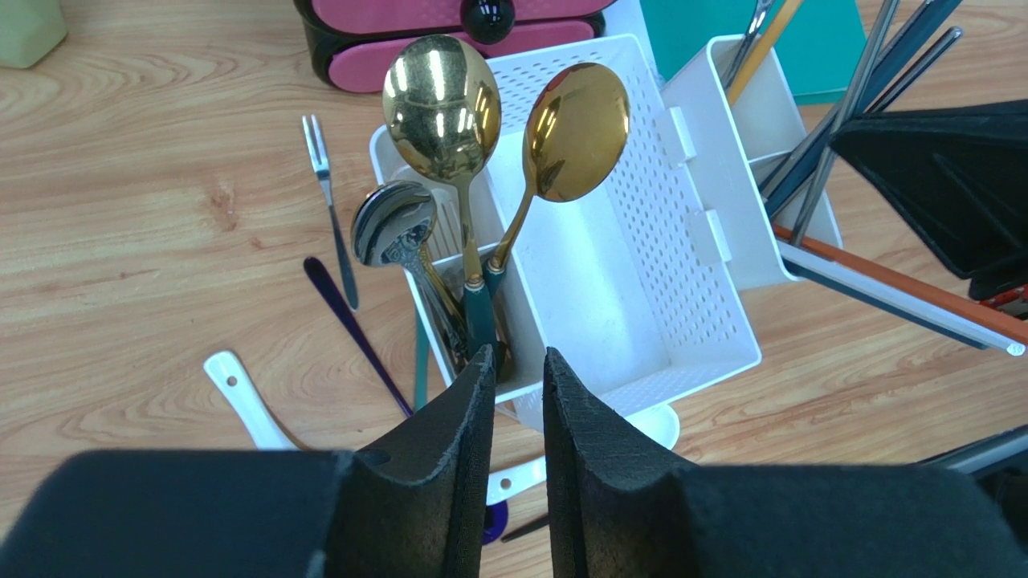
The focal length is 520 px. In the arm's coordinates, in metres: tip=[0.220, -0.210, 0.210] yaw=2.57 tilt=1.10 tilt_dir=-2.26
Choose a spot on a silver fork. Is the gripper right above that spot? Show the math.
Silver fork: pixel (316, 143)
Spot straight below the gripper: (452, 385)
Gap right in the picture ≈ -0.098 m
Gap up in the picture ≈ 0.158 m
Picture right, in the arm's axes = (cos(yaw), sin(yaw)) = (cos(2.57), sin(2.57)) = (-0.841, 0.541)
Picture up, in the arm's axes = (-sin(yaw), cos(yaw)) = (-0.541, -0.841)
Move = gap right × picture right + gap up × picture up = -0.098 × (-0.841, 0.541) + 0.158 × (-0.541, -0.841) = (-0.003, -0.186) m
Target = tip + move = (0.220, -0.210) + (-0.003, -0.186) = (0.217, -0.396) m
Length of the move = √((-0.003)² + (-0.186)²) = 0.186 m
Lined up (within 0.02 m)? 0.186 ≥ 0.02, so no
